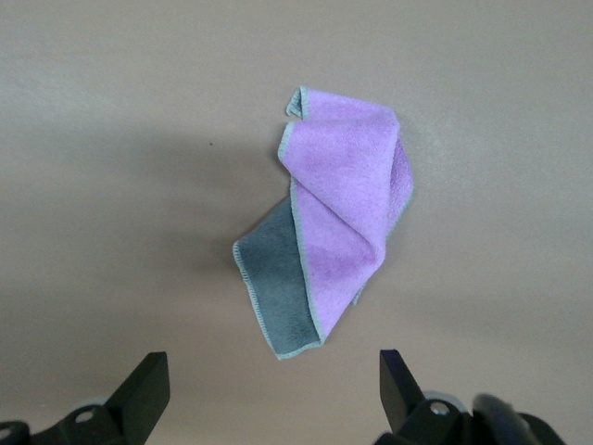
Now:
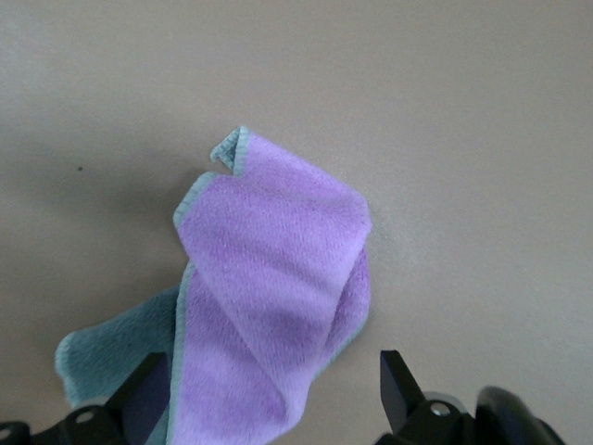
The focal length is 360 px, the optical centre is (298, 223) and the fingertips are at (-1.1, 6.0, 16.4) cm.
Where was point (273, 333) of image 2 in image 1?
[355, 206]
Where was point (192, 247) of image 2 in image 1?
[293, 168]
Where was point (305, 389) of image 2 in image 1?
[383, 241]
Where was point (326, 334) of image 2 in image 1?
[388, 202]
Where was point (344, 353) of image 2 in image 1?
[404, 217]
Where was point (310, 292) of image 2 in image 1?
[371, 175]
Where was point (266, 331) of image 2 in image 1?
[351, 206]
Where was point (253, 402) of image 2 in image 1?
[353, 256]
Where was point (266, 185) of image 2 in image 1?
[327, 119]
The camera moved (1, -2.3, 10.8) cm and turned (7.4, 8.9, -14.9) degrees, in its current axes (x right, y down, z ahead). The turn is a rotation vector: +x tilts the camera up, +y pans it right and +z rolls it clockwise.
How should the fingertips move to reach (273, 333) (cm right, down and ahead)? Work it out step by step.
Match in image 1: (355, 206)
Lens distortion: small
Corrected for the turn = (355, 206) rotated by (-7.4, -8.9, 14.9) degrees = (296, 260)
Disparity in y = 260 − 333 = -73 px
Pixels from centre = 260 − 223 = 37 px
Depth = (focal length × move down − pixels from centre × move ahead) / disparity = (360 × (-2.3) − 37 × 10.8) / (-73) = (-828 − 399.6) / (-73) = -1227.6 / (-73) = 16.8 cm
Right of the camera = (x − centre x) × depth / focal length = (273 − 298) × 16.8 / 360 = -1.2 cm
Down from the camera = (y − centre y) × depth / focal length = (333 − 223) × 16.8 / 360 = 5.1 cm
Offset = (right, down, depth) − fingertips = (-1.2, 5.1, 16.8) − (-1.1, 6.0, 16.4) = (-0.1, -0.9, 0.4) cm
Between the fingers? maybe
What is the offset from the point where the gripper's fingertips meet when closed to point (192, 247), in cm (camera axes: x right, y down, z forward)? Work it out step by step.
Match in image 1: (293, 168)
Lens distortion: small
Corrected for the turn = (293, 168) rotated by (-7.4, -8.9, 14.9) degrees = (246, 207)
Disparity in x = 246 − 192 = 54 px
Pixels from centre = 246 − 298 = -52 px
Depth = (focal length × move right − pixels from centre × move ahead) / disparity = (360 × 1 − (-52) × 10.8) / 54 = (360 − (-561.6)) / 54 = 921.6 / 54 = 17.1 cm
Right of the camera = (x − centre x) × depth / focal length = (192 − 298) × 17.1 / 360 = -5.0 cm
Down from the camera = (y − centre y) × depth / focal length = (247 − 223) × 17.1 / 360 = 1.1 cm
Offset = (right, down, depth) − fingertips = (-5.0, 1.1, 17.1) − (-1.1, 6.0, 16.4) = (-3.9, -4.9, 0.7) cm
Between the fingers? no
